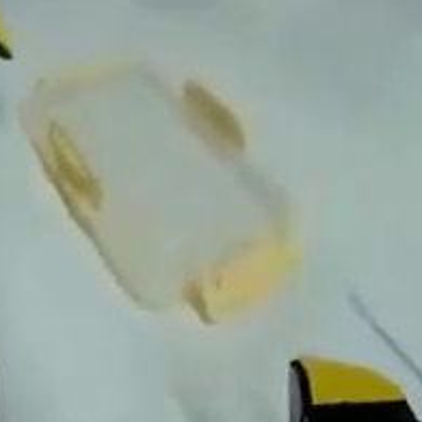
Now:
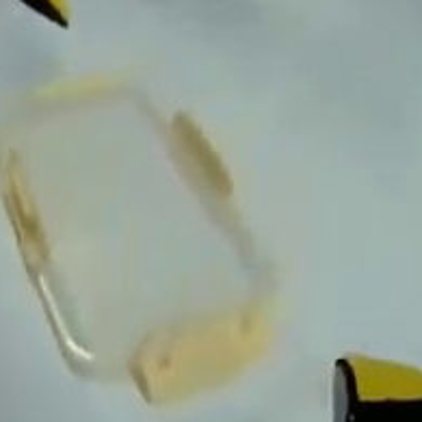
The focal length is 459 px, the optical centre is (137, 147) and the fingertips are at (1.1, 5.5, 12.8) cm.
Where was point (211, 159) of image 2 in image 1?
[224, 118]
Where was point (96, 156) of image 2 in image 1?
[121, 124]
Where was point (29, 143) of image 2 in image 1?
[59, 119]
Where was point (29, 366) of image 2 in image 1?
[92, 309]
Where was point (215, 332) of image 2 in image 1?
[254, 258]
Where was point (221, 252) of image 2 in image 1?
[243, 197]
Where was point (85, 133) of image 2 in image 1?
[107, 106]
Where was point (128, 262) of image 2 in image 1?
[167, 209]
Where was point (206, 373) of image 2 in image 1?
[251, 292]
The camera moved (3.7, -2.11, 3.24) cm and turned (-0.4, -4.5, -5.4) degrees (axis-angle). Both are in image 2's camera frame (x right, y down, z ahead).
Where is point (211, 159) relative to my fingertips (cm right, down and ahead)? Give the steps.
In image 1: (224, 118)
Lens distortion: small
With the camera's turn undone = (224, 118) rotated by (0.4, 4.5, 5.4) degrees = (265, 124)
Shift in x = 265 - 211 = 54 px
Pixels from centre = 265 - 137 = 128 px
Depth = (focal length * move right - pixels from centre * move ahead) / shift = (459 * 3.7 - 128 * 3.24) / 54 = (1698.3 - 414.72) / 54 = 1283.58 / 54 = 23.8 cm
Right of the camera = (x - centre x) * depth / focal length = (211 - 137) * 23.8 / 459 = 3.8 cm
Down from the camera = (y - centre y) * depth / focal length = (159 - 147) * 23.8 / 459 = 0.6 cm
From the fingertips = (right, down, depth) - fingertips = (3.8, 0.6, 23.8) - (1.1, 5.5, 12.8) = (2.7, -4.9, 11.0) cm
Would the fingertips close on that exact spot? no
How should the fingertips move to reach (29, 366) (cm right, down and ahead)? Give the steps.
In image 1: (92, 309)
Lens distortion: too large to triangulate
Estimated depth: about 17.6 cm
Right of the camera: about -4.6 cm
Down from the camera: about 9.4 cm
From the fingertips = (right, down, depth) - fingertips = (-4.6, 9.4, 17.6) - (1.1, 5.5, 12.8) = (-5.7, 3.9, 4.8) cm
Would the fingertips close on that exact spot? no
